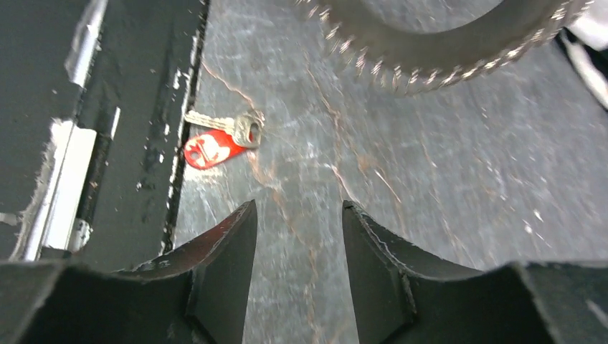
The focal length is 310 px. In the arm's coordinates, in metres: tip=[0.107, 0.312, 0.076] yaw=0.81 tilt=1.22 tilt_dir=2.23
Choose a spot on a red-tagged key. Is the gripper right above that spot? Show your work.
Red-tagged key: pixel (209, 148)
Spot straight below the gripper: (261, 225)
Error right in the picture ≈ -0.038 m
Error up in the picture ≈ 0.050 m
Picture right, in the arm's axes = (cos(yaw), sin(yaw)) = (cos(0.81), sin(0.81)) = (0.689, 0.724)
Picture up, in the arm's axes = (-sin(yaw), cos(yaw)) = (-0.724, 0.689)
Move = error right × picture right + error up × picture up = -0.038 × (0.689, 0.724) + 0.050 × (-0.724, 0.689) = (-0.062, 0.007) m
New position = tip + move = (0.107, 0.312) + (-0.062, 0.007) = (0.045, 0.319) m
Length of the move = √((-0.062)² + 0.007²) = 0.062 m
Lined up (within 0.02 m)? 0.062 ≥ 0.02, so no
